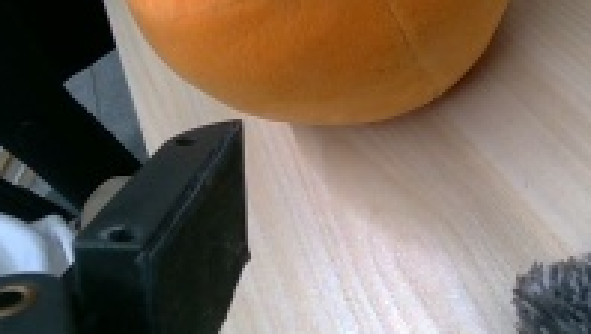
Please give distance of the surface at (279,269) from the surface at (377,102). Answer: 7 centimetres
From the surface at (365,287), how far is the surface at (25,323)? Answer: 13 centimetres
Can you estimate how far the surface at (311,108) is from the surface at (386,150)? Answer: 4 centimetres
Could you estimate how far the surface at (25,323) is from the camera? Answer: 7 centimetres
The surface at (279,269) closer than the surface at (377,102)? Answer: no
